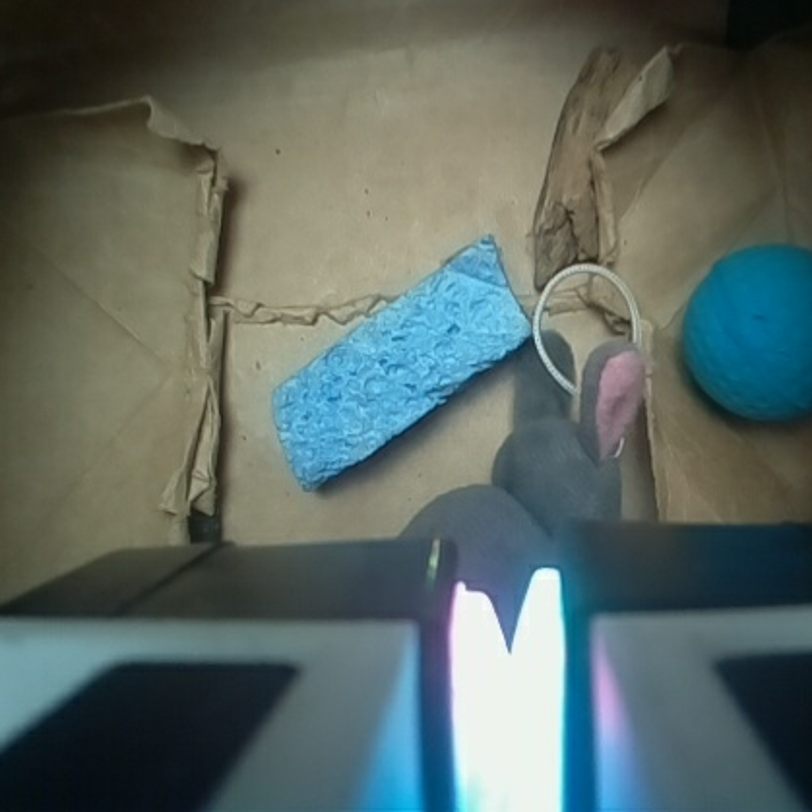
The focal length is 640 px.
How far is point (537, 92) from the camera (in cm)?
18.0
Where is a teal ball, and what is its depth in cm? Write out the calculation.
Position in the image: (772, 328)
Edges: (772, 245), (772, 421)
Span in the image = 421 − 245 = 176 px
Real span ≈ 4.1 cm
Depth = focal length × real span / span in the image = 640 × 4.1 / 176 = 14.9 cm
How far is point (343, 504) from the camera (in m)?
0.164
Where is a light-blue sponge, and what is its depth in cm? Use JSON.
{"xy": [402, 384], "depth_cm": 15.3}
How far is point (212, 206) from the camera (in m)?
0.169
